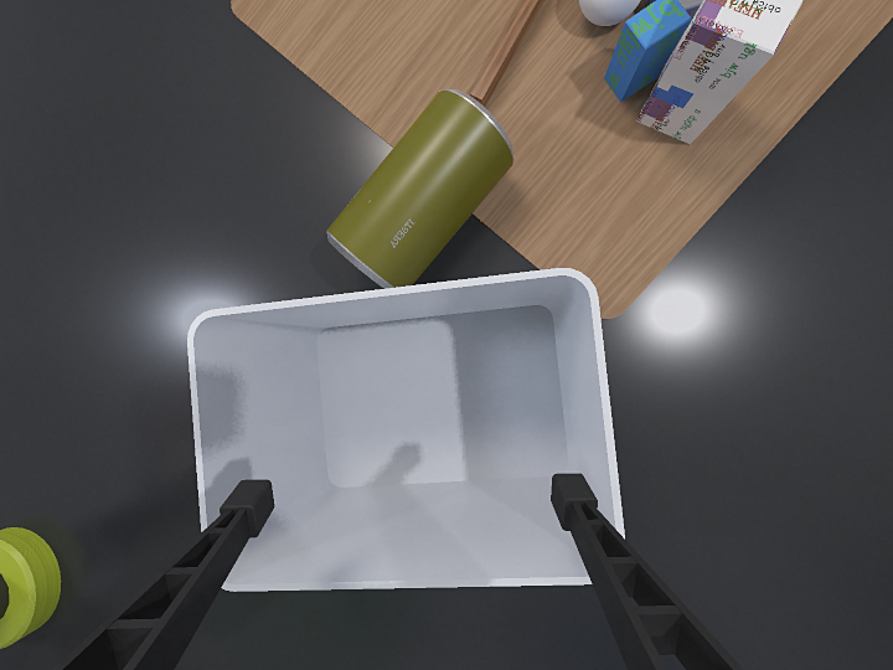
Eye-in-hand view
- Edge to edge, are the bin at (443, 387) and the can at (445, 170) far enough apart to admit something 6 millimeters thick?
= Yes.
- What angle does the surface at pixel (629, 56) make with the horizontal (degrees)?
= 90
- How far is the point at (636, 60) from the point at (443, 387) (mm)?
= 244
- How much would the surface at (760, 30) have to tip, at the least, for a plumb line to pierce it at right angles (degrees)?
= 0
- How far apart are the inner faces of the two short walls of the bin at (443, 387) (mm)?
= 179
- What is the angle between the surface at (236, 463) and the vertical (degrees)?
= 0
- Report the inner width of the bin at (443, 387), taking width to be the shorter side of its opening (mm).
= 122
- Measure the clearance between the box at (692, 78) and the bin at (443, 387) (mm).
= 141
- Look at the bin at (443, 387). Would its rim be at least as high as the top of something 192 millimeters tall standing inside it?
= No.
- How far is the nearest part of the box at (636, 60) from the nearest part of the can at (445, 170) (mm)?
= 89
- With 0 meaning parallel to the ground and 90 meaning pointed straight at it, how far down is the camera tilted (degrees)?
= 82
